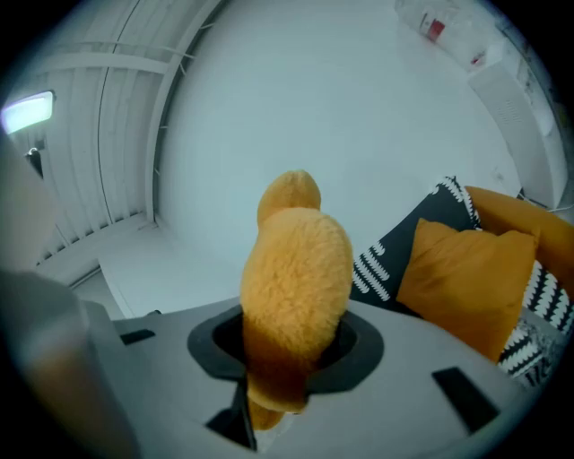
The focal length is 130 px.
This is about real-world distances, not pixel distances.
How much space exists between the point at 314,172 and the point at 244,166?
0.432 metres

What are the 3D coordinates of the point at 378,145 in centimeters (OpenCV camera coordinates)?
(40.7, -36.1, 47.9)

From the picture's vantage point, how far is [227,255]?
3.783 ft

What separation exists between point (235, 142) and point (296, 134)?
0.398m

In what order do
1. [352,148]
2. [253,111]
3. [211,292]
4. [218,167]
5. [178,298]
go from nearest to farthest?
[352,148] → [253,111] → [218,167] → [178,298] → [211,292]

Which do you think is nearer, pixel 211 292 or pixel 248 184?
pixel 248 184

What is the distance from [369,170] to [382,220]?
0.824 ft

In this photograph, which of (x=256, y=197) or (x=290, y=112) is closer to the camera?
(x=290, y=112)

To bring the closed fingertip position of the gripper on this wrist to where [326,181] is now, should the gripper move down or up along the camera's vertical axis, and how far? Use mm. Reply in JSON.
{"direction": "up", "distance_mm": 276}

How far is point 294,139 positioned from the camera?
60.9 cm

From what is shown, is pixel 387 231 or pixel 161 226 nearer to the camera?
pixel 387 231

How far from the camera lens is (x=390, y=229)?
58.0 cm

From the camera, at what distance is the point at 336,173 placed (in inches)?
23.62

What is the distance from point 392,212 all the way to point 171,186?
74.66 inches

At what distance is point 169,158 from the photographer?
1043 millimetres

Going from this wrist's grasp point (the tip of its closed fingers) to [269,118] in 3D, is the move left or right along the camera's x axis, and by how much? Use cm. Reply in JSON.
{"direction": "left", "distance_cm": 8.8}

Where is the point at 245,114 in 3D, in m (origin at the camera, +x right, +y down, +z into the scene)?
(-0.246, -0.661, 0.640)

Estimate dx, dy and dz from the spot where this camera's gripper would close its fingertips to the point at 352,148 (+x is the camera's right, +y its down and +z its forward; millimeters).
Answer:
(301, -410, 423)

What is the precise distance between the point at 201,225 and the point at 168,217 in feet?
2.513

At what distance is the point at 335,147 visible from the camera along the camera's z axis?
55.6 centimetres

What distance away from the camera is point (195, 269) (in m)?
1.491

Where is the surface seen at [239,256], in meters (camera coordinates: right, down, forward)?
(-0.407, 0.254, 1.093)

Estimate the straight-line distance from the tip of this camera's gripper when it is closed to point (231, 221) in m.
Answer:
0.963

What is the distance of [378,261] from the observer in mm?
586

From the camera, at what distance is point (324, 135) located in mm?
553

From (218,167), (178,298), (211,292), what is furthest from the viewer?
(211,292)

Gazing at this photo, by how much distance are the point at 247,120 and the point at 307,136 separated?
0.383 m
